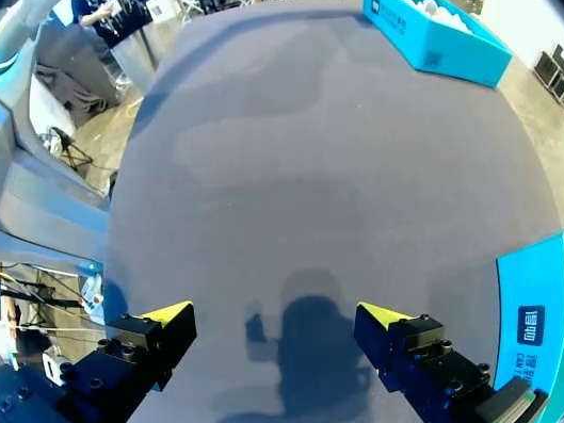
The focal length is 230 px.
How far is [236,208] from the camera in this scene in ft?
0.972

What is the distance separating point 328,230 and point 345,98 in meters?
0.235

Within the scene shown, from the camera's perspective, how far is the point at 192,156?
339 mm

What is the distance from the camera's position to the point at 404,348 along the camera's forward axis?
2.38 inches

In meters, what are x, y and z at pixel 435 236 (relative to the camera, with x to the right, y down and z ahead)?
(0.205, 0.029, 0.247)

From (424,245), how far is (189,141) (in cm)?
39.7

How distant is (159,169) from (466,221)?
496 mm

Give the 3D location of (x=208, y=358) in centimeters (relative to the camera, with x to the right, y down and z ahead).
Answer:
(-9.4, 18.8, 23.2)

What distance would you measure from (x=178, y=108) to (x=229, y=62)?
0.164 metres

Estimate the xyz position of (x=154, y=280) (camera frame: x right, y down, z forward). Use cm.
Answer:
(-18.6, 9.9, 27.6)

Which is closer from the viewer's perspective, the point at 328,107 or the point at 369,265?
the point at 369,265

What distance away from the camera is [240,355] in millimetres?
230

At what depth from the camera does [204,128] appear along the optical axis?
0.357 metres

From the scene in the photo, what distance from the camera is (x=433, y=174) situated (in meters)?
0.275

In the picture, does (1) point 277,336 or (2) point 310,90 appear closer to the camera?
(1) point 277,336

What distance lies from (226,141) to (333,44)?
35.7cm

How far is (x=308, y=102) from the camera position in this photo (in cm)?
34.5

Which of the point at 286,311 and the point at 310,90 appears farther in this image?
the point at 310,90

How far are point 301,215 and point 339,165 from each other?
0.294 ft

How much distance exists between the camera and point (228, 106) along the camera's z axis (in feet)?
1.207

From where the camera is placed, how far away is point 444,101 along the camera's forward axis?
32.0cm

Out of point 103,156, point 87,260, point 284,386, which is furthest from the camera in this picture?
point 103,156

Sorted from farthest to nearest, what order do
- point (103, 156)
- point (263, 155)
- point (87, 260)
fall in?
1. point (103, 156)
2. point (87, 260)
3. point (263, 155)
